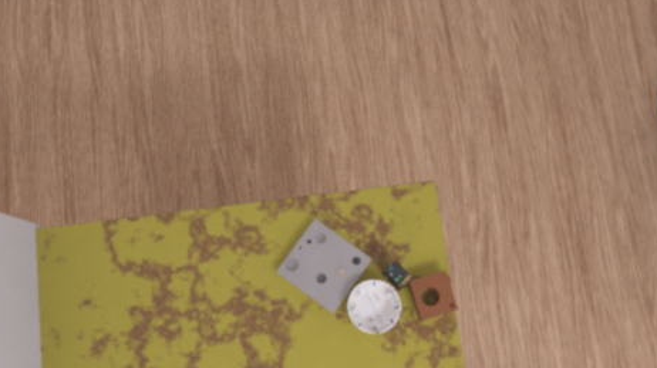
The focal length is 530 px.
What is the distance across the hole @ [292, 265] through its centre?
2.6 cm
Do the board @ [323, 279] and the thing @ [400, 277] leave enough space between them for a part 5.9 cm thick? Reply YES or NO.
NO
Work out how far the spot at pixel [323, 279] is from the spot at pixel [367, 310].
11.1 cm
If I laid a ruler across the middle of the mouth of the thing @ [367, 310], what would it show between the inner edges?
10.1 cm
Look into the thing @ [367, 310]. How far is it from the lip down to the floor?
3.8 cm
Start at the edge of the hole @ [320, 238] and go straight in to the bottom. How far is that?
1.1 cm
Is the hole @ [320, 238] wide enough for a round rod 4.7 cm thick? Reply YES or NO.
NO
